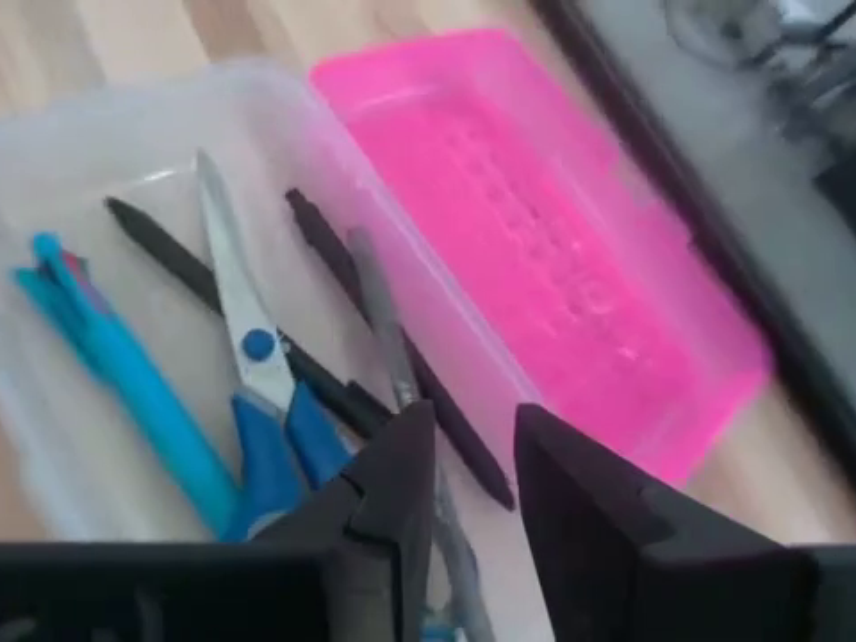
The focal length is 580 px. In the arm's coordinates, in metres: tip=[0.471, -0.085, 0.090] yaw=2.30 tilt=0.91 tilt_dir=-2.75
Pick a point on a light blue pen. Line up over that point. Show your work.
Light blue pen: at (125, 393)
Going straight down, the gripper lands at: (333, 507)
Offset right in the image ≈ -0.068 m
Offset up in the image ≈ 0.026 m
Image right, in the arm's axes = (cos(yaw), sin(yaw)) = (cos(2.30), sin(2.30)) = (-0.666, 0.746)
Image up, in the arm's axes = (-sin(yaw), cos(yaw)) = (-0.746, -0.666)
Move = offset right · image right + offset up · image up = -0.068 · (-0.666, 0.746) + 0.026 · (-0.746, -0.666) = (0.026, -0.068) m
Target = tip + move = (0.471, -0.085) + (0.026, -0.068) = (0.497, -0.153) m
Length of the move = √(0.026² + (-0.068)²) = 0.073 m
Lined up already (within 0.02 m)? 0.073 ≥ 0.02, so no
